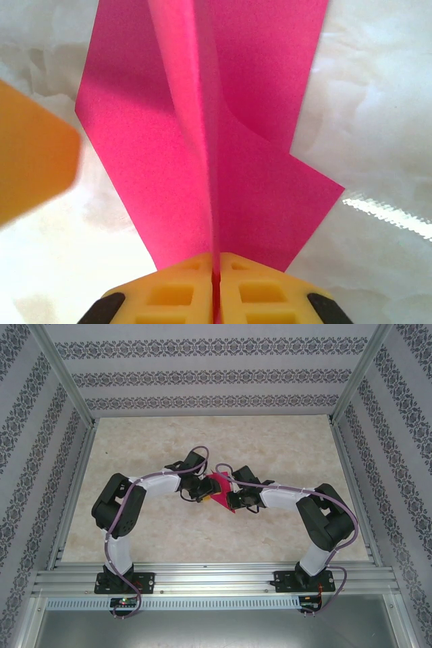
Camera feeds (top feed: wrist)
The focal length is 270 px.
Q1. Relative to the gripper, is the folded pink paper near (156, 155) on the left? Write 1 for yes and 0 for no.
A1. 1

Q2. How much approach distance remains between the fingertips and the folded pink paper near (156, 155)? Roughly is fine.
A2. 3 cm

